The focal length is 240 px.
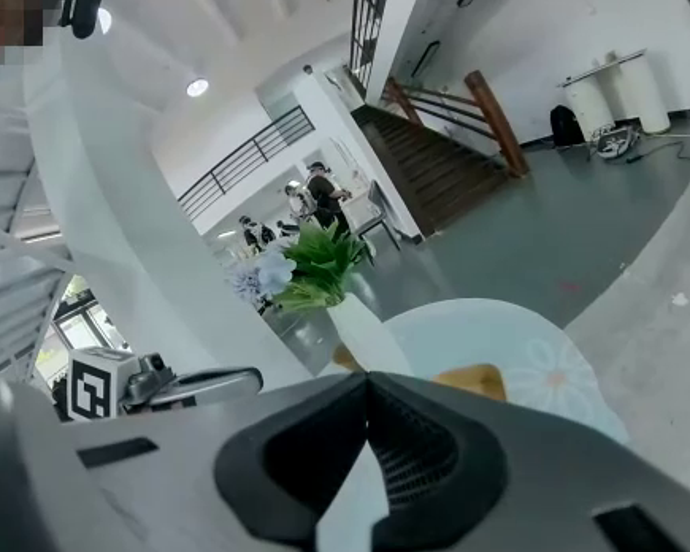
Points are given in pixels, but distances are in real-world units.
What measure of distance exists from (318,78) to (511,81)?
296.9 centimetres

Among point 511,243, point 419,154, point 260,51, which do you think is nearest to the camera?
point 511,243

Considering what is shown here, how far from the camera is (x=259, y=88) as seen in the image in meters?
4.990

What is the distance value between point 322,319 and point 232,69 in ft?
21.989

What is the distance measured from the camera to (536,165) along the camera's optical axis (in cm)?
211.1

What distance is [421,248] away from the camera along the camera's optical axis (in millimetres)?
2288

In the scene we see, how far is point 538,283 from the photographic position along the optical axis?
95.1 centimetres

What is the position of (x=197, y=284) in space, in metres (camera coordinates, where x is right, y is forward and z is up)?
(-0.362, 0.550, -0.026)

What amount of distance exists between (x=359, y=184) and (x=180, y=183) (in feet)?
17.795

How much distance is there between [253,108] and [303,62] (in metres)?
1.800

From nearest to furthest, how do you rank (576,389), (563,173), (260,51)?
(576,389) → (563,173) → (260,51)

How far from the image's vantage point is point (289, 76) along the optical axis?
498.5 centimetres

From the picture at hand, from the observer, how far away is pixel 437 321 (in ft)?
1.739

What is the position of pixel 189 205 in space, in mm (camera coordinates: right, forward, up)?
(-4134, 5652, 1775)

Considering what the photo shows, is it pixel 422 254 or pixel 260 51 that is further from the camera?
pixel 260 51

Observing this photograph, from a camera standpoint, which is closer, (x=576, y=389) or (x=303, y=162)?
(x=576, y=389)

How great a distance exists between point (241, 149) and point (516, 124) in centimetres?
608.8

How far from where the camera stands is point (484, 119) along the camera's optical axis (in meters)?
2.172

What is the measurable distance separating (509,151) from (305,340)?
9.696ft

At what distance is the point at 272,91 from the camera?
5077 mm

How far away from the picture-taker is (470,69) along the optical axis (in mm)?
2919

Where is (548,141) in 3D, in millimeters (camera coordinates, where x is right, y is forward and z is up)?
(3043, 2549, 1983)

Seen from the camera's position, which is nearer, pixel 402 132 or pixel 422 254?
pixel 422 254
